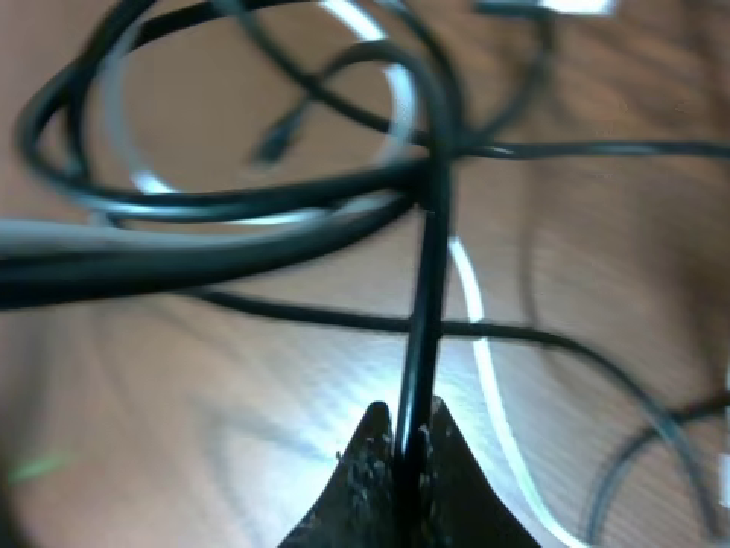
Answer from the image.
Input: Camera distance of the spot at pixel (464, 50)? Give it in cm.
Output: It's 22 cm away.
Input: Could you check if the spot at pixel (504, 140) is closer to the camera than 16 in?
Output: yes
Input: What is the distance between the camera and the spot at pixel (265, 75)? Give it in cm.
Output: Approximately 27 cm.
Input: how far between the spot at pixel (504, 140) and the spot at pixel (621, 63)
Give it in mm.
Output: Roughly 55 mm in a straight line.
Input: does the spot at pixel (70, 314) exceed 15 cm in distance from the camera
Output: yes
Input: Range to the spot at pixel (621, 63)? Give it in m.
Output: Close to 0.19 m.
